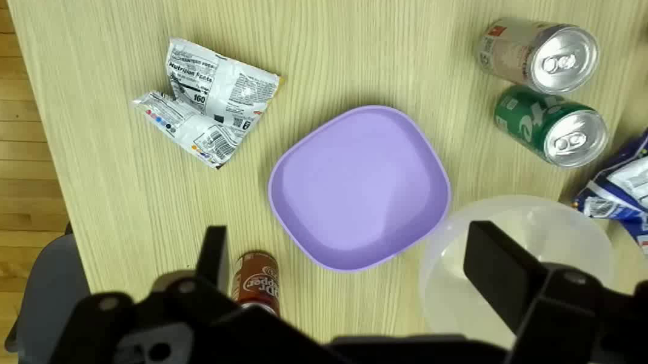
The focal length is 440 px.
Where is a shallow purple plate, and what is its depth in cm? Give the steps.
Location: (358, 183)
Endpoints: (290, 236), (428, 144)
Apparent span = sqrt((428 - 290)**2 + (236 - 144)**2) = 166 px
Physical span ~ 18.6 cm
Distance from the camera = focal length * physical span / apparent span = 440 * 18.6 / 166 = 49.3 cm
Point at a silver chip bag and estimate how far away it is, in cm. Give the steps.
Location: (223, 86)
Endpoints: (166, 70), (266, 108)
Apparent span = sqrt((266 - 166)**2 + (108 - 70)**2) = 107 px
Physical span ~ 11.0 cm
Distance from the camera = focal length * physical span / apparent span = 440 * 11.0 / 107 = 45.2 cm
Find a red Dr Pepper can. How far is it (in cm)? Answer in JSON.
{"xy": [256, 278], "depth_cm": 50.5}
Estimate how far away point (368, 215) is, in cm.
53.5
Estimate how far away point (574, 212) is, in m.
0.440
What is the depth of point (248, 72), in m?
0.448
